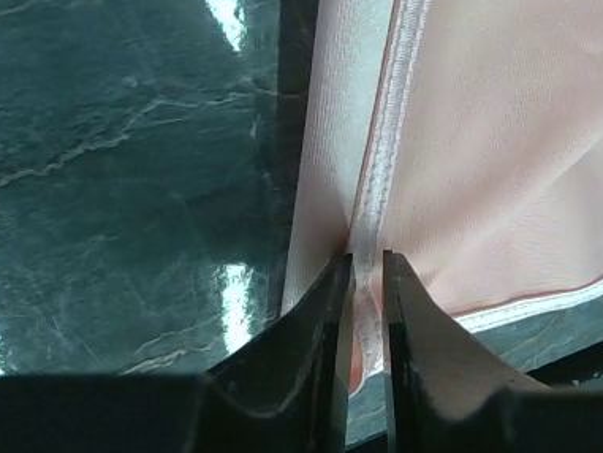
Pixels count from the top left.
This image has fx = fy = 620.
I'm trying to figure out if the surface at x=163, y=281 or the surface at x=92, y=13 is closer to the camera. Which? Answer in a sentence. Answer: In this photo, of the surface at x=163, y=281 and the surface at x=92, y=13, the one closer to the camera is the surface at x=92, y=13.
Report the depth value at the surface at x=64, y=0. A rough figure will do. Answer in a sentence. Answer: The estimated depth of the surface at x=64, y=0 from the camera is 10 cm.
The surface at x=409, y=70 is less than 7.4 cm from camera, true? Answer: no
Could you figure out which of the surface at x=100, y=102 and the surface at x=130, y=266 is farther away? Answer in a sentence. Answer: Of the surface at x=100, y=102 and the surface at x=130, y=266, the more remote from the camera is the surface at x=130, y=266.
